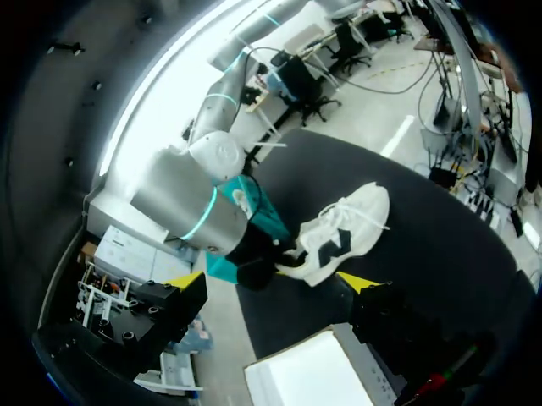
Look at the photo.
Let me know the depth of the spot at pixel (332, 133).
A. 1.0 meters
B. 1.9 meters
=> B. 1.9 meters
Which is farther away in this picture, the spot at pixel (173, 91) or the spot at pixel (172, 254)?
A. the spot at pixel (173, 91)
B. the spot at pixel (172, 254)
=> B. the spot at pixel (172, 254)
Check whether the distance from the camera to the spot at pixel (150, 225) exceeds 4 meters.
A. No
B. Yes
=> A. No
I want to know how far the spot at pixel (403, 110) is from the camera.
A. 1.2 meters
B. 0.3 meters
C. 0.6 meters
=> A. 1.2 meters
